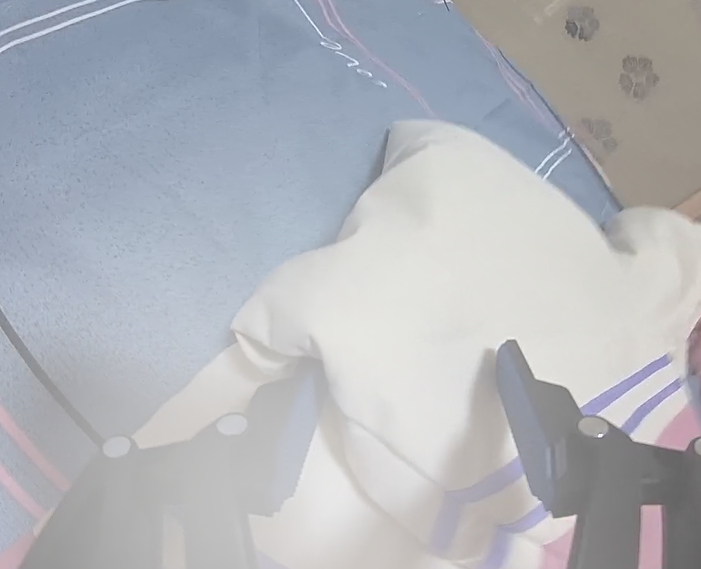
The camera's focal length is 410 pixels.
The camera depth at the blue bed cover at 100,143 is 13.3cm.
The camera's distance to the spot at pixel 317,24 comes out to 26.0cm.
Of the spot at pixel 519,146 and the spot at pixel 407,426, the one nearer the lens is the spot at pixel 407,426.
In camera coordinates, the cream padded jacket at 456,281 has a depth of 13.2cm.
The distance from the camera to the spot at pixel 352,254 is 12.9cm.
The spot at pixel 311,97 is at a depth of 21.6cm.
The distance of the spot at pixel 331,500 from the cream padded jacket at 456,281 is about 8.3cm.
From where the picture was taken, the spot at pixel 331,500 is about 11.5cm away.
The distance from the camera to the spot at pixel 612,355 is 14.5cm.
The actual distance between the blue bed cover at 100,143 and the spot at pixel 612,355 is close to 22.9cm.
